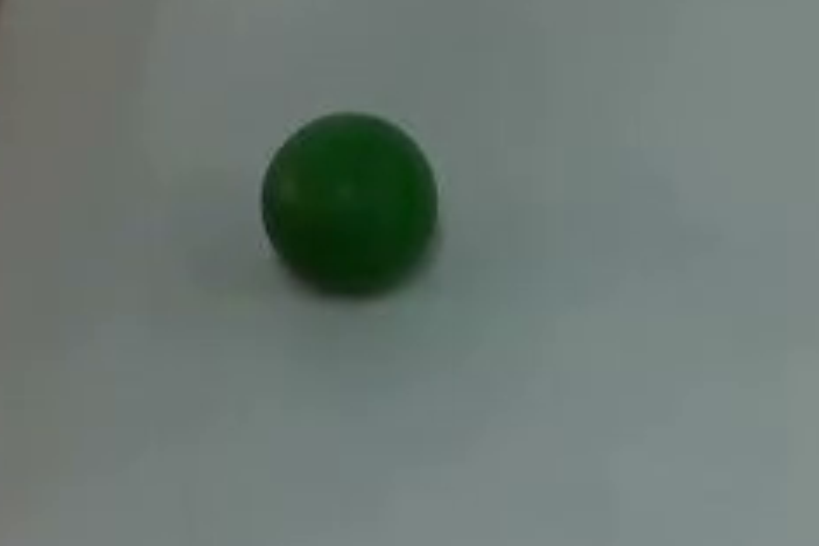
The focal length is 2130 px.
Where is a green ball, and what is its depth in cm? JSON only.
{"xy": [351, 201], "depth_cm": 52.5}
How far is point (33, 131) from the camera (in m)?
0.595
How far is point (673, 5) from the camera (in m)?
0.621
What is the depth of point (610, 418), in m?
0.519
